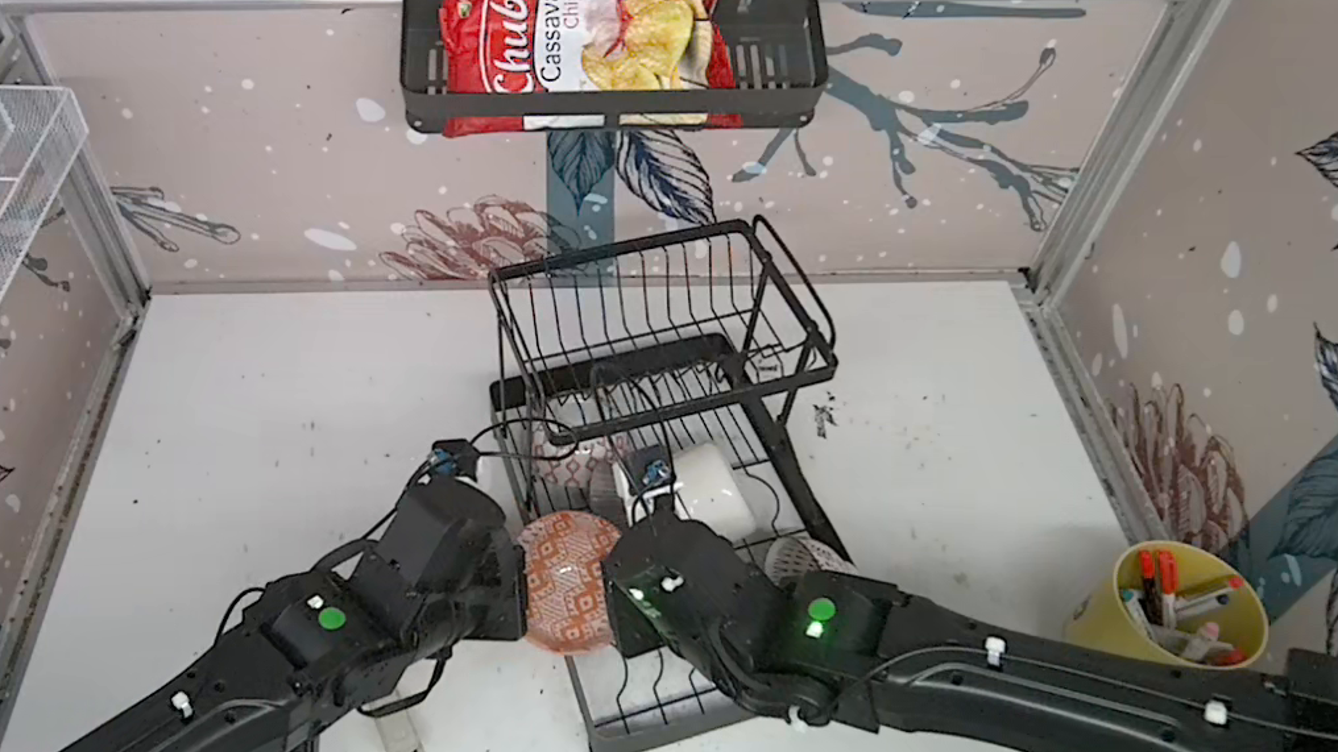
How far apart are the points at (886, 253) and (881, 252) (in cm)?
0.7
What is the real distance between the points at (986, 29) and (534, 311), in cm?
57.9
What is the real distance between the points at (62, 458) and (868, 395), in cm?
94.5
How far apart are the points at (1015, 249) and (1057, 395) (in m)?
0.222
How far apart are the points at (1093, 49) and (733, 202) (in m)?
0.414
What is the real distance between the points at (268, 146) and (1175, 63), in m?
0.989
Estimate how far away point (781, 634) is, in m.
0.566
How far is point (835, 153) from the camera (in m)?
1.146
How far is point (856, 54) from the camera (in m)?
1.038
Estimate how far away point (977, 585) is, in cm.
96.4
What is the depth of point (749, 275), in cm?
94.0
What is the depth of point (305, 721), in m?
0.527
